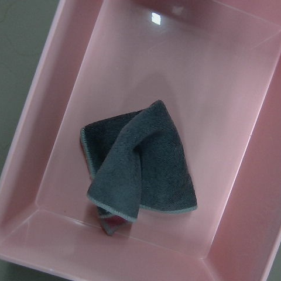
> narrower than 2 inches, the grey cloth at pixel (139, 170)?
No
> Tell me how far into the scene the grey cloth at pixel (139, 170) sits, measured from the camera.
11.2 inches
